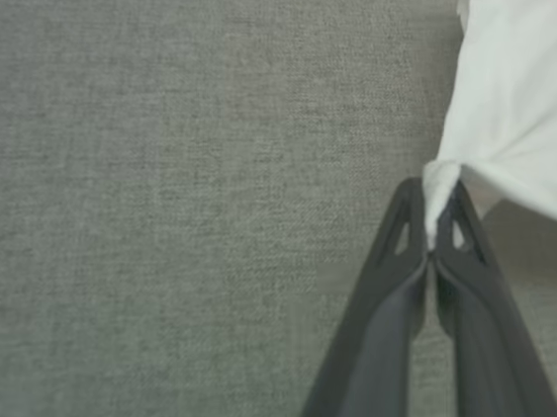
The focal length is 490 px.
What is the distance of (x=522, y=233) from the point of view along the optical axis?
0.449ft

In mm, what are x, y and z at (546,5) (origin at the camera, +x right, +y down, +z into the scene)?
(93, -72, 149)

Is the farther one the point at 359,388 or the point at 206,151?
the point at 206,151

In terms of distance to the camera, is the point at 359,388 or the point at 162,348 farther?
the point at 162,348

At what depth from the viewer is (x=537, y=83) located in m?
0.13

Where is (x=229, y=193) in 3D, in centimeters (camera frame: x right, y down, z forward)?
(-1.3, -0.5, 14.7)

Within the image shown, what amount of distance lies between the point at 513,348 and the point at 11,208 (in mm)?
135

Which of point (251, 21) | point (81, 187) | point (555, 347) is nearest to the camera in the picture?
point (555, 347)

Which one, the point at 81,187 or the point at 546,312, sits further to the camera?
the point at 81,187

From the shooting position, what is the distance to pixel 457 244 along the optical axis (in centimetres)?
8.1

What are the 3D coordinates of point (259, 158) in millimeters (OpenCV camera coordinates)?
(-5, -15, 151)

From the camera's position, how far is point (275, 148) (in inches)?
5.98

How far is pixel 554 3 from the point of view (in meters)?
0.15

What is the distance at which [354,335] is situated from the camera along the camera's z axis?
0.07 m

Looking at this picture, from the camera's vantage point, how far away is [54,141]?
15.7cm

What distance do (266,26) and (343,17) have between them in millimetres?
28

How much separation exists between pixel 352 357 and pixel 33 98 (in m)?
0.14

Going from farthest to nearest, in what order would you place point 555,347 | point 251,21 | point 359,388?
point 251,21, point 555,347, point 359,388

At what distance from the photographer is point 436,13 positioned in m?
0.17

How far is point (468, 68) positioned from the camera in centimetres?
13.3

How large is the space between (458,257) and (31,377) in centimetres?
10.8

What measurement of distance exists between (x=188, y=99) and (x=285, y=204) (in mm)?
47

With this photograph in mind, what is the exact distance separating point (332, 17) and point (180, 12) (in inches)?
2.05
